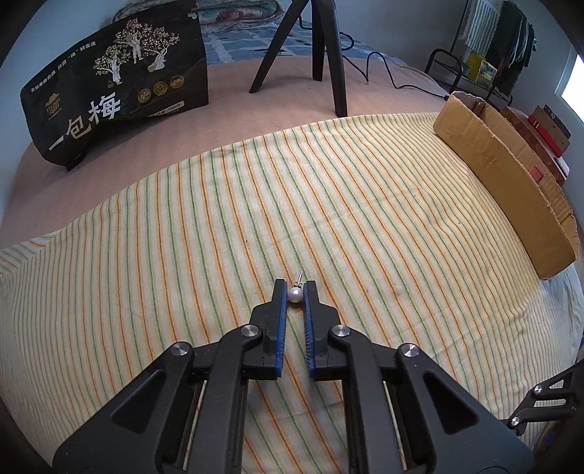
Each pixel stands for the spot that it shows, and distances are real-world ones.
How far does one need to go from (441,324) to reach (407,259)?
0.053 metres

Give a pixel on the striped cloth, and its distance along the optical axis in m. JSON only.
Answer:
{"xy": [365, 219], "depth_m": 0.155}

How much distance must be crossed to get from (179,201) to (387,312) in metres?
0.160

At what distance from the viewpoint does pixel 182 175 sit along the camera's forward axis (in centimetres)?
16.3

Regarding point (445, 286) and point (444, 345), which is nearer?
point (444, 345)

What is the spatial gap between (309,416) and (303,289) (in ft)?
0.242

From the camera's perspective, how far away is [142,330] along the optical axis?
10.2cm

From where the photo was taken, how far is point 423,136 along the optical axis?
227mm

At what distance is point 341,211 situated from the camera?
6.19 inches

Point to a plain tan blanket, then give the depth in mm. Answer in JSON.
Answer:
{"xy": [234, 109], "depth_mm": 228}

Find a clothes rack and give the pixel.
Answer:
(489,44)

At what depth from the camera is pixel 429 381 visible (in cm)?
4.9

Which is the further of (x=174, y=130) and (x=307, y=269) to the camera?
(x=174, y=130)

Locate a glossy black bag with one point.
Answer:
[117, 98]

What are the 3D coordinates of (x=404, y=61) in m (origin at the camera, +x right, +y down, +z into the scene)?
(1.006, -1.519, 1.398)

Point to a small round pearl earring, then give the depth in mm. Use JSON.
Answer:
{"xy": [295, 294], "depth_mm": 121}

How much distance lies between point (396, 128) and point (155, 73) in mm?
283

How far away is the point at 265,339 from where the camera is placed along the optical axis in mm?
77

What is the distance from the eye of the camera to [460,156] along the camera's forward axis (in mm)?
214

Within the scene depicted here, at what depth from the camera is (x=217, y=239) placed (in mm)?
139

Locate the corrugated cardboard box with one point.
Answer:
[511,175]

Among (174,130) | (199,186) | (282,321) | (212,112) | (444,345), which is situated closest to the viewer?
(282,321)

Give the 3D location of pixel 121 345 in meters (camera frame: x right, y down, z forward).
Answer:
(-0.105, 0.071, 0.094)
